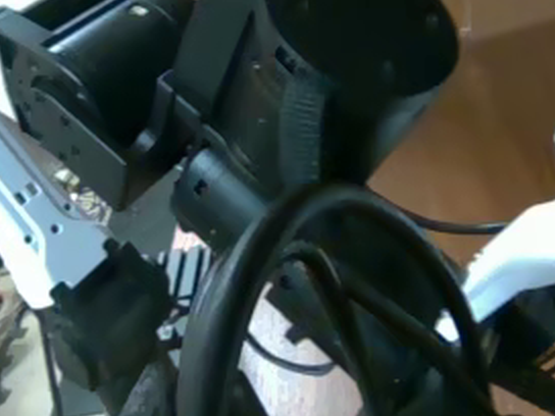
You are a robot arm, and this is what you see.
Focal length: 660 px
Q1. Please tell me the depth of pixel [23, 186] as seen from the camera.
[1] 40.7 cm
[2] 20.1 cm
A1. [1]

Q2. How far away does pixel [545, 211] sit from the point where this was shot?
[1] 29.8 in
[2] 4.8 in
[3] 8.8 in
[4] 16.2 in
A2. [3]

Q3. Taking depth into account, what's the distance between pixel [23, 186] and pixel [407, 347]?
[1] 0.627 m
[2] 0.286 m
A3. [2]

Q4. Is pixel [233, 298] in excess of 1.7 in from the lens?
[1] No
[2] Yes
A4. [2]

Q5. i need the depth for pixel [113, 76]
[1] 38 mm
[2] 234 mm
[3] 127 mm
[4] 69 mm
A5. [2]

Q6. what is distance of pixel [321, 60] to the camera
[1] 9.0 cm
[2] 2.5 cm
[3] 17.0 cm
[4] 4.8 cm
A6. [3]

